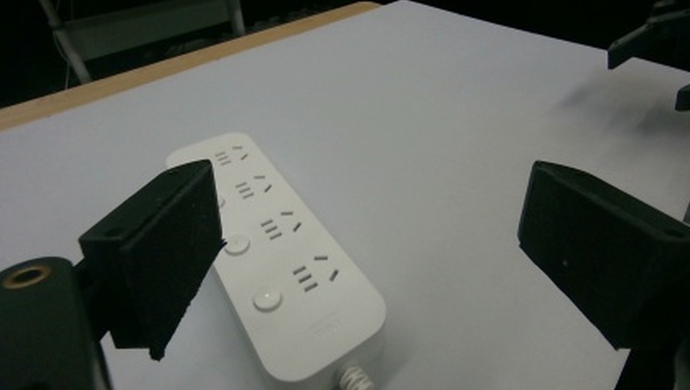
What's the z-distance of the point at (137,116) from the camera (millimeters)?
I'd say 387 mm.
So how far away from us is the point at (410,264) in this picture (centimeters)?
Its depth is about 24.2 cm.
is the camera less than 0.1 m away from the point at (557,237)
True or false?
True.
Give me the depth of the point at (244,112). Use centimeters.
Close to 39.1 cm.
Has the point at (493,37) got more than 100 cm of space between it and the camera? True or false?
False.
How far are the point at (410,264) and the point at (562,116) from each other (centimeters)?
My estimate is 27.3 cm.
